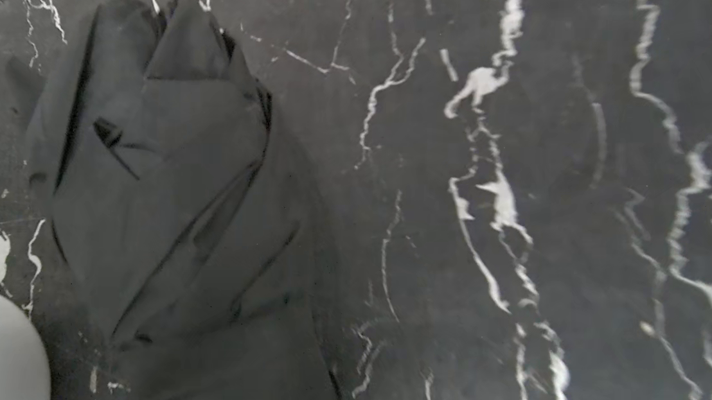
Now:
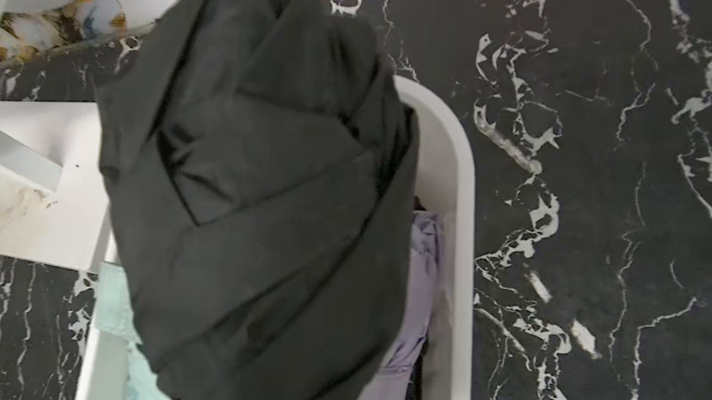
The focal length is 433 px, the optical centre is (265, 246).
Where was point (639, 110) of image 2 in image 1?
[396, 90]
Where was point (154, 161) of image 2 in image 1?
moved
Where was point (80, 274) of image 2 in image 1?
out of view
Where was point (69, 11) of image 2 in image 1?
out of view
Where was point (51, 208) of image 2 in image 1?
out of view
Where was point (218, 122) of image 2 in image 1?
moved
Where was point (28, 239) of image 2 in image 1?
out of view
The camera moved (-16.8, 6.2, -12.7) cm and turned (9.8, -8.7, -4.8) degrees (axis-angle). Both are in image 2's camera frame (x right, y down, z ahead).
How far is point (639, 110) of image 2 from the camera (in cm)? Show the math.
Match in image 1: (396, 90)
Lens distortion: small, but non-square pixels can throw off triangulation
Depth by eye ≈ 27.9 cm
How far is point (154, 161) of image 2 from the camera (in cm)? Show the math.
Match in image 1: it moved, so can't triangulate
Depth by eye ≈ 7.0 cm
